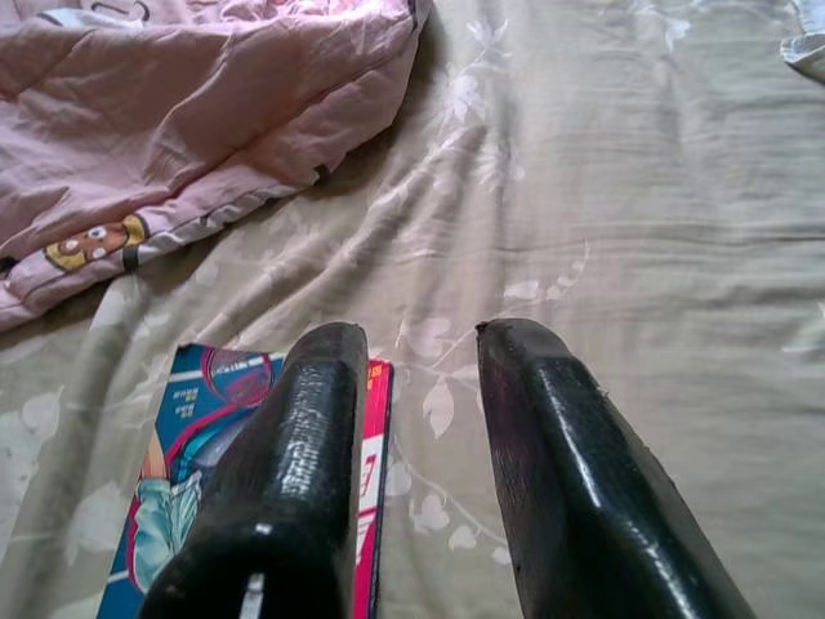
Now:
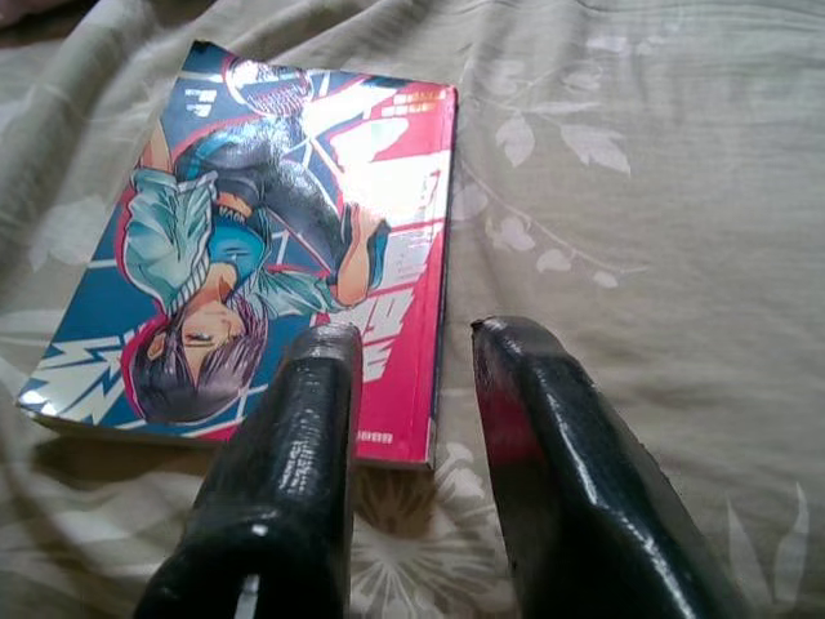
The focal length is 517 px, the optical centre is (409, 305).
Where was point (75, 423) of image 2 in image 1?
out of view
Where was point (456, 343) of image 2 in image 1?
out of view
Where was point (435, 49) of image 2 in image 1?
[376, 310]
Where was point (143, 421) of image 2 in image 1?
out of view
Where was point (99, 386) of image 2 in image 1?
out of view
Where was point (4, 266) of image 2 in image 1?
[46, 565]
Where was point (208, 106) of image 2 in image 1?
[192, 405]
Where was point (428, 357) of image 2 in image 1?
out of view
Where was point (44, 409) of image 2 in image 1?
out of view
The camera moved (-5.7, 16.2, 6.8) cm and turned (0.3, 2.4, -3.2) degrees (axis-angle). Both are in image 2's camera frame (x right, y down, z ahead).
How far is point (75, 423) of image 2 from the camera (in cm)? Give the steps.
Same point in image 1: out of view, so can't triangulate
Depth by eye: about 18.8 cm
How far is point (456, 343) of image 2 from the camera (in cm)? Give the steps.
Same point in image 1: out of view, so can't triangulate
Depth by eye: about 21.7 cm
